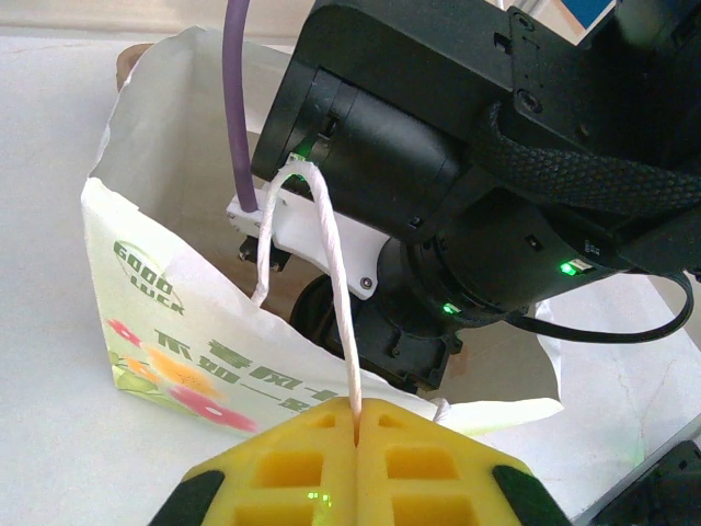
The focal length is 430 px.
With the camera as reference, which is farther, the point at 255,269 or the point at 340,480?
the point at 255,269

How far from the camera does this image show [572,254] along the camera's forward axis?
123mm

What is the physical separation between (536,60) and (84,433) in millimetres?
383

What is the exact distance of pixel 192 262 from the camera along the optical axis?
0.15 meters

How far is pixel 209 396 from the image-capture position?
25.3 cm

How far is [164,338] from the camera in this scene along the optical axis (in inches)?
7.86

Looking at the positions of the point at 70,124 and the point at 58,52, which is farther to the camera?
the point at 58,52

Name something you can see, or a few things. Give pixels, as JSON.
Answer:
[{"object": "white cord handle", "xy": [343, 300]}]

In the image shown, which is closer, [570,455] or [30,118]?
[30,118]

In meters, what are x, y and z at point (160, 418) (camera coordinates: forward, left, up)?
(0.354, 0.158, -0.129)

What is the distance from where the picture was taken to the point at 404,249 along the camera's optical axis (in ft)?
0.61

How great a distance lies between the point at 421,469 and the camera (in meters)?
0.07

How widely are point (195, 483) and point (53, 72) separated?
57.4 cm

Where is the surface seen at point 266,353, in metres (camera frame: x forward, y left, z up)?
(0.169, 0.033, -0.036)

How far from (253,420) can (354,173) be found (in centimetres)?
20.1

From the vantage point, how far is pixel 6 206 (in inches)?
15.36

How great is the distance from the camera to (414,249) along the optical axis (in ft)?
0.59

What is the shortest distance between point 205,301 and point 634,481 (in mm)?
556
